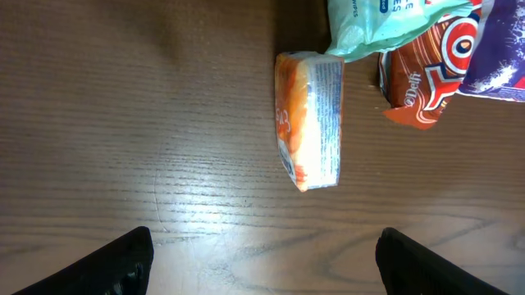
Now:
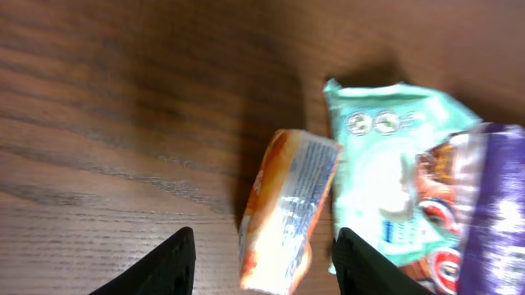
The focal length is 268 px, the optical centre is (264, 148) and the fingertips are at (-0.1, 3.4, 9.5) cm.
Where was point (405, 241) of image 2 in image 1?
[403, 4]
